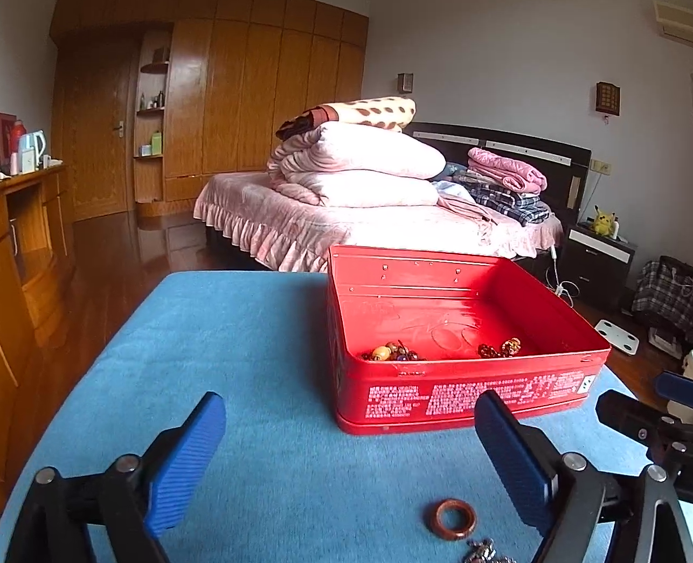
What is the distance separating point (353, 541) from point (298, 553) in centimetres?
3.2

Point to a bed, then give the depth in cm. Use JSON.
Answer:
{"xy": [350, 215], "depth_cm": 109.9}

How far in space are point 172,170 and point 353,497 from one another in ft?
11.150

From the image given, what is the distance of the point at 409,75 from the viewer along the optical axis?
3043mm

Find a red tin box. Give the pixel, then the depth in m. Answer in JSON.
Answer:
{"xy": [463, 403], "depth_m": 0.218}

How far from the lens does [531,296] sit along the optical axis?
36.2 centimetres

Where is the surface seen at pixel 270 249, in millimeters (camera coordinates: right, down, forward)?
(-298, -129, 1281)

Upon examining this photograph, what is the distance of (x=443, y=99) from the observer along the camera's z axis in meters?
2.812

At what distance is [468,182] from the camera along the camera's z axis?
73.41 inches

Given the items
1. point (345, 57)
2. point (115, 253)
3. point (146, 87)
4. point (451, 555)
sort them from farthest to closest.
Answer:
point (345, 57)
point (146, 87)
point (115, 253)
point (451, 555)

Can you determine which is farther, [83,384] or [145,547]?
[83,384]

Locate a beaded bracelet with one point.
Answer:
(393, 352)

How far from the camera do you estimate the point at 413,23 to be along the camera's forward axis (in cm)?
281.9

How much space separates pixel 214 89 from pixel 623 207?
3.712 meters

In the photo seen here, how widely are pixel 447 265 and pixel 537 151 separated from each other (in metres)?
2.448

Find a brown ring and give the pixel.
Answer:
(451, 519)

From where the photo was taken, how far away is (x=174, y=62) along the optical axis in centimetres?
236.0

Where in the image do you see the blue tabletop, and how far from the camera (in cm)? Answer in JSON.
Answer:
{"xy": [264, 366], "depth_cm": 28.4}

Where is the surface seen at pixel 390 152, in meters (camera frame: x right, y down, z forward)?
(0.170, -0.508, 1.223)

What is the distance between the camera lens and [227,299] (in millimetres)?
389

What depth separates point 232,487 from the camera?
0.167m

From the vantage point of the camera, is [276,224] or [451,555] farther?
[276,224]
